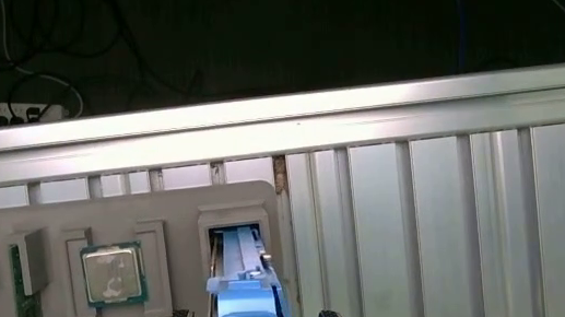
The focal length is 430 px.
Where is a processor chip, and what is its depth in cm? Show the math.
Location: (115, 280)
Edge pixels: (109, 247), (118, 303)
Apparent span = sqrt((118 - 109)^2 + (303 - 247)^2) = 57 px
Actual span ≈ 3.5 cm
Distance from the camera = focal length * actual span / apparent span = 430 * 3.5 / 57 = 26.4 cm
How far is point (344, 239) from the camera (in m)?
0.28
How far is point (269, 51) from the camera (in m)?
1.10
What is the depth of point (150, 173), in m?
0.28
